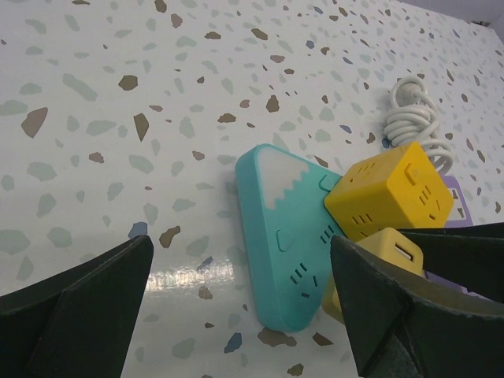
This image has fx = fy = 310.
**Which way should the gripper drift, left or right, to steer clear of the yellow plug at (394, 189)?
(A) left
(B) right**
(A) left

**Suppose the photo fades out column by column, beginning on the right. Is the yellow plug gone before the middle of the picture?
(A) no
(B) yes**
(B) yes

